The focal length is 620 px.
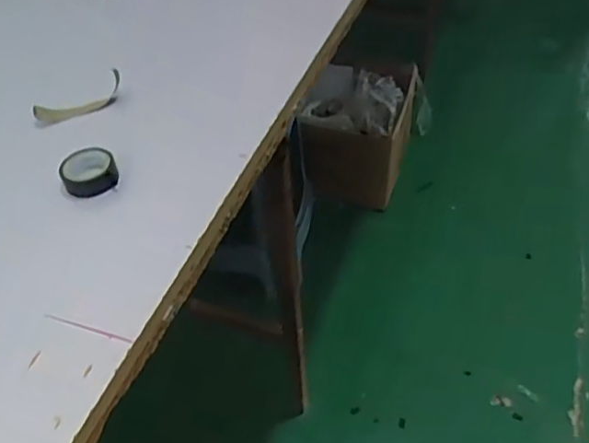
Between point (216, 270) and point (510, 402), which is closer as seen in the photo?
point (510, 402)

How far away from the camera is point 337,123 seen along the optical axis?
1.665 m

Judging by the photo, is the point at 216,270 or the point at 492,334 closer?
the point at 216,270

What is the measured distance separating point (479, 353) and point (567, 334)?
329 millimetres

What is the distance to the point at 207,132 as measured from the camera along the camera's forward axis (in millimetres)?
1317

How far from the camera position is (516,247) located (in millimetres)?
2068

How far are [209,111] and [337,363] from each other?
1.919 ft

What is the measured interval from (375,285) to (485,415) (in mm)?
712

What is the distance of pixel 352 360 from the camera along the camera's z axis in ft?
4.293

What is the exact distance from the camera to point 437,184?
1.861 m

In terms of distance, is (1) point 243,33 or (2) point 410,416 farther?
(2) point 410,416

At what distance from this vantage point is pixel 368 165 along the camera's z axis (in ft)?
5.399

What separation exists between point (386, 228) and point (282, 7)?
0.879 m

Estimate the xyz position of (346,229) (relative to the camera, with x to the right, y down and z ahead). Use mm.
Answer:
(145, 23, 1733)

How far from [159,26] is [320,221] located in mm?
783

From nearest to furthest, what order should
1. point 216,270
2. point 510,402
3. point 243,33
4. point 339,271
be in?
1. point 243,33
2. point 510,402
3. point 216,270
4. point 339,271

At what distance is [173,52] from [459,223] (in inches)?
44.20

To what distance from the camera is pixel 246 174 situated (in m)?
0.595

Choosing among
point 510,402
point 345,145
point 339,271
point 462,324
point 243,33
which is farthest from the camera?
point 462,324

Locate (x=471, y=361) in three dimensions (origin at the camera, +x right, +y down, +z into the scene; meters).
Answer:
(0.612, 0.484, 2.156)

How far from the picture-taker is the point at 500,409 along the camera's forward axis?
1238 mm

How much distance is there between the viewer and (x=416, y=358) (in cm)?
208.8

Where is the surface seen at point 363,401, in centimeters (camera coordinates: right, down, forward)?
(13.9, 36.5, 126.1)
